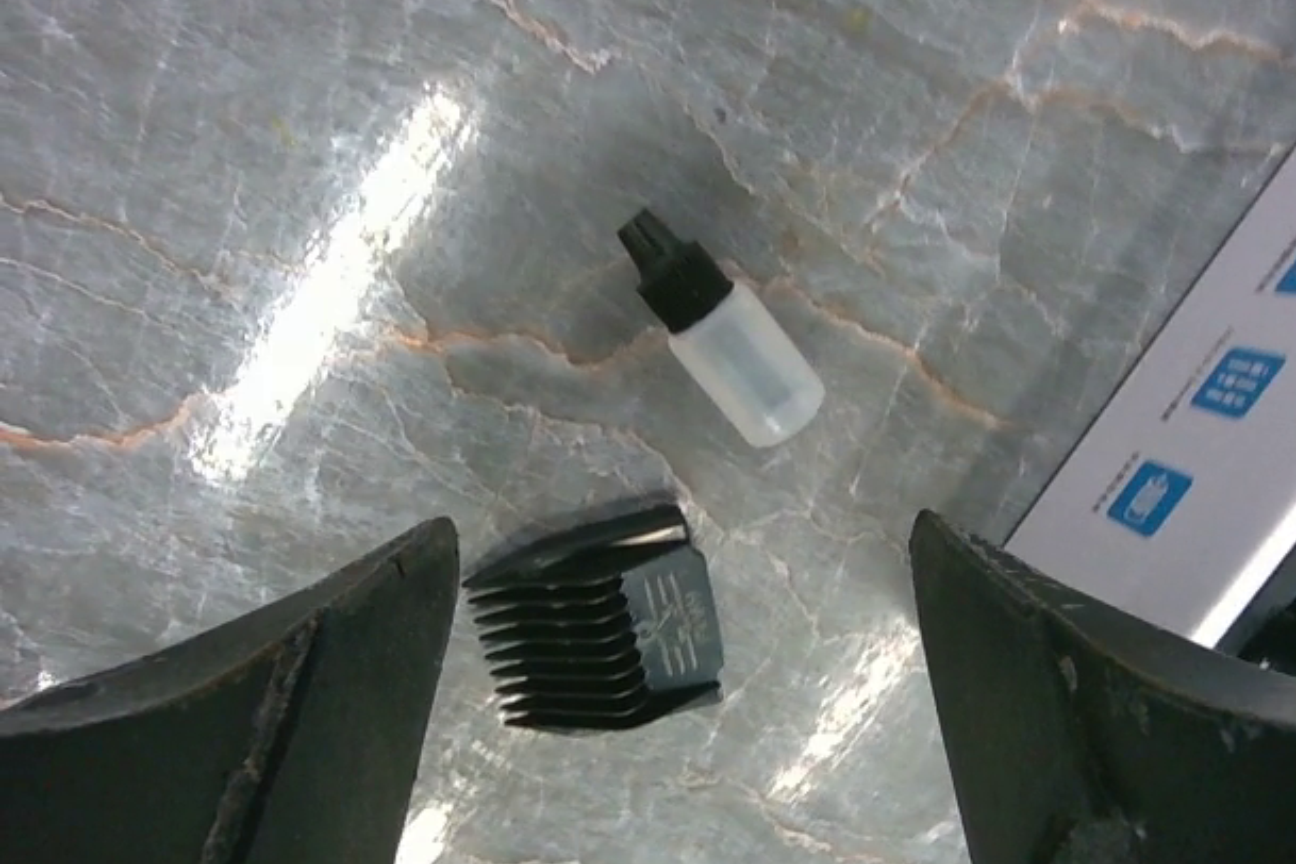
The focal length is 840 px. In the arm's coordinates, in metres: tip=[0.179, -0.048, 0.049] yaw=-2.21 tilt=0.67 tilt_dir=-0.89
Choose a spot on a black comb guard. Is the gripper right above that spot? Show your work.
Black comb guard: pixel (599, 624)
Spot straight below the gripper: (649, 476)
Gap right in the image ≈ -0.013 m
Gap up in the image ≈ -0.030 m
Image right, in the arm's axes = (cos(yaw), sin(yaw)) = (cos(-2.21), sin(-2.21)) = (-0.597, -0.803)
Image up, in the arm's axes = (-sin(yaw), cos(yaw)) = (0.803, -0.597)
Move = gap right · image right + gap up · image up = -0.013 · (-0.597, -0.803) + (-0.030) · (0.803, -0.597) = (-0.016, 0.028) m
Goal = tip + move = (0.179, -0.048) + (-0.016, 0.028) = (0.163, -0.020) m
Distance to move = √((-0.016)² + 0.028²) = 0.032 m
Lined up (within 0.02 m)? 0.032 ≥ 0.02, so no
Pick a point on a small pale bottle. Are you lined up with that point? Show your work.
Small pale bottle: pixel (730, 343)
Spot straight below the gripper: (649, 476)
Gap right in the image ≈ 0.015 m
Gap up in the image ≈ 0.032 m
Image right, in the arm's axes = (cos(yaw), sin(yaw)) = (cos(-2.21), sin(-2.21)) = (-0.597, -0.803)
Image up, in the arm's axes = (-sin(yaw), cos(yaw)) = (0.803, -0.597)
Move = gap right · image right + gap up · image up = 0.015 · (-0.597, -0.803) + 0.032 · (0.803, -0.597) = (0.017, -0.031) m
Goal = tip + move = (0.179, -0.048) + (0.017, -0.031) = (0.196, -0.079) m
Distance to move = √(0.017² + (-0.031)²) = 0.035 m
Lined up (within 0.02 m)? 0.035 ≥ 0.02, so no
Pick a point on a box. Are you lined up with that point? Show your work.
Box: pixel (1199, 486)
Spot straight below the gripper: (649, 476)
Gap right in the image ≈ 0.104 m
Gap up in the image ≈ 0.005 m
Image right, in the arm's axes = (cos(yaw), sin(yaw)) = (cos(-2.21), sin(-2.21)) = (-0.597, -0.803)
Image up, in the arm's axes = (-sin(yaw), cos(yaw)) = (0.803, -0.597)
Move = gap right · image right + gap up · image up = 0.104 · (-0.597, -0.803) + 0.005 · (0.803, -0.597) = (-0.058, -0.086) m
Goal = tip + move = (0.179, -0.048) + (-0.058, -0.086) = (0.121, -0.134) m
Distance to move = √((-0.058)² + (-0.086)²) = 0.104 m
Lined up (within 0.02 m)? 0.104 ≥ 0.02, so no
